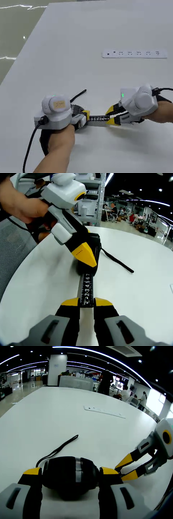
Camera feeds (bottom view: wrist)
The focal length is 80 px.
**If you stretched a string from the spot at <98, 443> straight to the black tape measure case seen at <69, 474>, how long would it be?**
17.9 cm.

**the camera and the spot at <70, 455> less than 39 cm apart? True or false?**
True.

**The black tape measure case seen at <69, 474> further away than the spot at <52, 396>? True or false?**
False.

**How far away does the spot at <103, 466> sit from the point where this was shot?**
19.1 cm.

